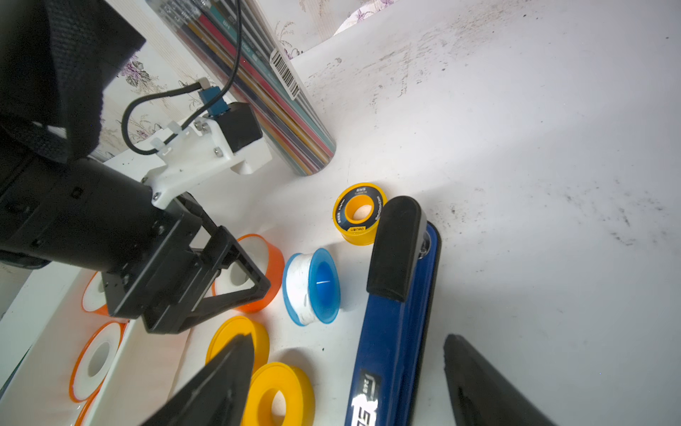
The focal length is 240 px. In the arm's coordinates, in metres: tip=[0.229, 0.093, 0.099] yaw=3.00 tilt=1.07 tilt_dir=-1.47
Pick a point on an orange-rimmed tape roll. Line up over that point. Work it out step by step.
Orange-rimmed tape roll: pixel (266, 255)
Going straight down, the gripper lands at: (380, 355)
Gap right in the image: about -0.115 m
Gap up in the image: about 0.082 m
Image right, in the arm's axes = (cos(yaw), sin(yaw)) = (cos(3.00), sin(3.00)) = (-0.990, 0.141)
Image up, in the arm's axes = (-sin(yaw), cos(yaw)) = (-0.141, -0.990)
Move = gap right * image right + gap up * image up = -0.115 * (-0.990, 0.141) + 0.082 * (-0.141, -0.990) = (0.102, -0.097) m
New position = tip + move = (0.229, 0.093) + (0.102, -0.097) = (0.331, -0.004) m
Distance to move = sqrt(0.102^2 + (-0.097)^2) = 0.141 m
Lined up to begin with (within 0.02 m)? 0.141 >= 0.02, so no
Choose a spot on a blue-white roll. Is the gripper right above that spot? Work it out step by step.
Blue-white roll: pixel (310, 286)
Going straight down, the gripper lands at: (380, 355)
Gap right in the image: about -0.047 m
Gap up in the image: about 0.041 m
Image right, in the arm's axes = (cos(yaw), sin(yaw)) = (cos(3.00), sin(3.00)) = (-0.990, 0.141)
Image up, in the arm's axes = (-sin(yaw), cos(yaw)) = (-0.141, -0.990)
Move = gap right * image right + gap up * image up = -0.047 * (-0.990, 0.141) + 0.041 * (-0.141, -0.990) = (0.041, -0.047) m
New position = tip + move = (0.229, 0.093) + (0.041, -0.047) = (0.270, 0.046) m
Distance to move = sqrt(0.041^2 + (-0.047)^2) = 0.062 m
Lined up (within 0.02 m)? 0.062 >= 0.02, so no
